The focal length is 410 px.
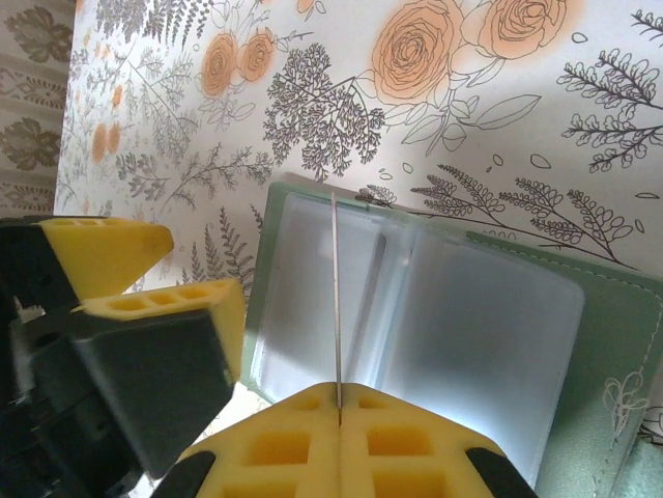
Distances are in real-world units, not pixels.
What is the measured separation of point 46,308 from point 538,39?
0.241 metres

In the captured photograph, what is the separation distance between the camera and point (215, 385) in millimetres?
139

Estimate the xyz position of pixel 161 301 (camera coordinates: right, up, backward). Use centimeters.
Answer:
(-6.0, -1.8, -13.9)

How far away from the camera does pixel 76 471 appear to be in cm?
11.7

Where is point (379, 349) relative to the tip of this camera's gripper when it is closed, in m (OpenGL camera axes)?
(0.016, -0.004, -0.065)

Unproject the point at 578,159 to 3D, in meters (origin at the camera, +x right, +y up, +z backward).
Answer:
(0.071, 0.026, -0.117)

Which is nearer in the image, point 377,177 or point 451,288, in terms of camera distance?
point 451,288

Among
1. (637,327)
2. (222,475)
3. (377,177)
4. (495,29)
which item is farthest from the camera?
(377,177)

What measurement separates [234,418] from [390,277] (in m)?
0.131

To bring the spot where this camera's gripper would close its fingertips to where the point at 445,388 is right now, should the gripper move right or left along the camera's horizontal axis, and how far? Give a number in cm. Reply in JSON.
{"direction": "right", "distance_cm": 3.7}

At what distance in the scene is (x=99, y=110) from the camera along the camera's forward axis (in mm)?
404

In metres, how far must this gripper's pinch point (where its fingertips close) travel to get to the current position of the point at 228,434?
0.031

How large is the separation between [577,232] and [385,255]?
0.065m

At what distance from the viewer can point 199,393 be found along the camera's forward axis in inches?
5.30

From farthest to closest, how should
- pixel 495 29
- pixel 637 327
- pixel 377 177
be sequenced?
1. pixel 377 177
2. pixel 495 29
3. pixel 637 327

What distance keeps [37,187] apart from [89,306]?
547mm

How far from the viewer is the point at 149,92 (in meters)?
0.323

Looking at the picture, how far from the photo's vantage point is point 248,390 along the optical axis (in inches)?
8.45

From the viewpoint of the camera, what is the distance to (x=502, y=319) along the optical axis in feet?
0.421

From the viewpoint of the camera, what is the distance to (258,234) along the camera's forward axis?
0.216 meters

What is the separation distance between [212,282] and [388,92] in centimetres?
10.4

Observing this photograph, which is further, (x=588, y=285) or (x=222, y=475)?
(x=588, y=285)

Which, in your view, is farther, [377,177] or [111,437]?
[377,177]

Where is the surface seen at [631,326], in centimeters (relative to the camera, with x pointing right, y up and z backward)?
(7.9, -2.1, -10.6)

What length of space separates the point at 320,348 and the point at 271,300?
0.134 ft

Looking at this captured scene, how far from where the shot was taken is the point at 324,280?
0.590 ft

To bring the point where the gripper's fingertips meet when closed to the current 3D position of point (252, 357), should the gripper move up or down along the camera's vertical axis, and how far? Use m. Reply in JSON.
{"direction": "down", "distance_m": 0.022}
